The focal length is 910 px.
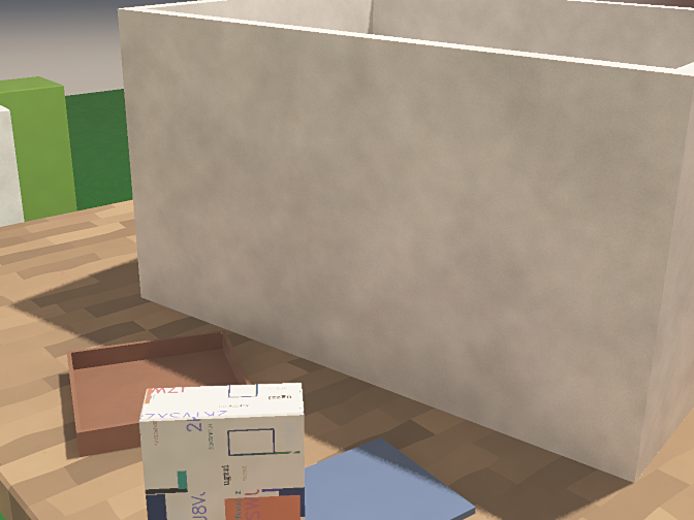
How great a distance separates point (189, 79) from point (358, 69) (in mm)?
143

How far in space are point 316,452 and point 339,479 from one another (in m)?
0.034

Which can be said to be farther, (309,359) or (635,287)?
(309,359)

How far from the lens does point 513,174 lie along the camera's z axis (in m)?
0.480

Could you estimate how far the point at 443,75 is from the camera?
1.603 ft

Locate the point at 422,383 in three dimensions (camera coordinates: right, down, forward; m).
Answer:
(0.047, 0.077, 0.561)

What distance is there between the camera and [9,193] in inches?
66.04

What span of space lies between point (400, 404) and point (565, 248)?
0.155 metres

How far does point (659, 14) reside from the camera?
0.689 metres

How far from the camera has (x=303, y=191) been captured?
57.6cm

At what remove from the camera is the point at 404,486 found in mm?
478

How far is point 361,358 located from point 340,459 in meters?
0.099

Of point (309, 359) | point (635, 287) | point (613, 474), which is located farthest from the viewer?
point (309, 359)

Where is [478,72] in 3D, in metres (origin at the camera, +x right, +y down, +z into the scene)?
(0.069, -0.099, 0.475)

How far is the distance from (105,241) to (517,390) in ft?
1.487

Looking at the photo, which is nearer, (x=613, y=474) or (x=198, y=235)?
(x=613, y=474)

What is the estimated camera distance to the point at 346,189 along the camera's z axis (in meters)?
0.553

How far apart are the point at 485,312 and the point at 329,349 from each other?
12.8 centimetres

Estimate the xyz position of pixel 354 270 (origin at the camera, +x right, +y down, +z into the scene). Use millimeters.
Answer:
(5, 7, 569)

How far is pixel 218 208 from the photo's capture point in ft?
2.064

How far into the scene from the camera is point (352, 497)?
0.469 metres

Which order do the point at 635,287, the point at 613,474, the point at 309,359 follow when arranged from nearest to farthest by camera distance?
the point at 635,287
the point at 613,474
the point at 309,359
